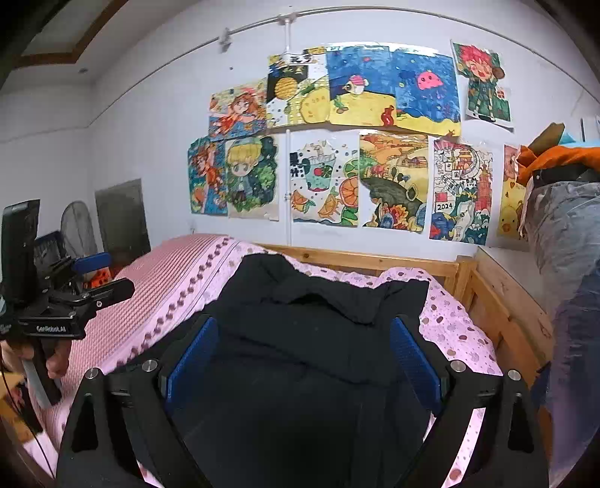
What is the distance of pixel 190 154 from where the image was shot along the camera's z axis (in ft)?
3.19

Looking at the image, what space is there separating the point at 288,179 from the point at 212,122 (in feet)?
1.55

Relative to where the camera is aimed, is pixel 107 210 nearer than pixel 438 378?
No

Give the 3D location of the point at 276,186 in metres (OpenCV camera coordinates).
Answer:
(-0.102, -0.268, 0.895)

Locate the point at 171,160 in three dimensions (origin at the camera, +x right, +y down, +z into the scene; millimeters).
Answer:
(-697, -498, 1027)

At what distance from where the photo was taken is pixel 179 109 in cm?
91.2

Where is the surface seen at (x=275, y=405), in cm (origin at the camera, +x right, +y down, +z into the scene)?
(-3.8, 22.1, 28.4)

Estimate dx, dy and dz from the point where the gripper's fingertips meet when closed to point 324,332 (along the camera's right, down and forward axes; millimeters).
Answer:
(42, 112, 289)

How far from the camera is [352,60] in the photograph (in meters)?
0.63

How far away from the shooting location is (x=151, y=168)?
109.3 centimetres

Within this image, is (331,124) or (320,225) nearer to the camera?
(331,124)

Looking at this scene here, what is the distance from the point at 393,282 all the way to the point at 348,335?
201 mm

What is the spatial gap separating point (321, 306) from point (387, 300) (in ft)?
0.52

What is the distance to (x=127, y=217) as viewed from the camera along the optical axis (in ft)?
4.28

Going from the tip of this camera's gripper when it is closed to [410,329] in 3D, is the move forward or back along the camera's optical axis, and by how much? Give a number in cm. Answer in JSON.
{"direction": "back", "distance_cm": 3.5}

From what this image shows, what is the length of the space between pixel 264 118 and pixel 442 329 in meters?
0.92

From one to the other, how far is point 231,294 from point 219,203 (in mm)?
611

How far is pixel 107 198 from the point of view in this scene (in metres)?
1.35

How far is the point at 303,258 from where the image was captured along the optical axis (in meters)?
0.89

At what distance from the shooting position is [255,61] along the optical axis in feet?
2.39

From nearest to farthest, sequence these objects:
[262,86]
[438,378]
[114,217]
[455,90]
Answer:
[438,378] < [455,90] < [262,86] < [114,217]

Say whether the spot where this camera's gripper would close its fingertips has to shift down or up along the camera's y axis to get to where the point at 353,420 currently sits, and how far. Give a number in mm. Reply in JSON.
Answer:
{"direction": "down", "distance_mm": 195}

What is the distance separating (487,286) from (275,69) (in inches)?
43.10

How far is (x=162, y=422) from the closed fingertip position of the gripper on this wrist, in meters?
0.10

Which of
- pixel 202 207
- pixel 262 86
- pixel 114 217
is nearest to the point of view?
pixel 262 86

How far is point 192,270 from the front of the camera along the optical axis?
585mm

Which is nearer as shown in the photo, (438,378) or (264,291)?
(438,378)
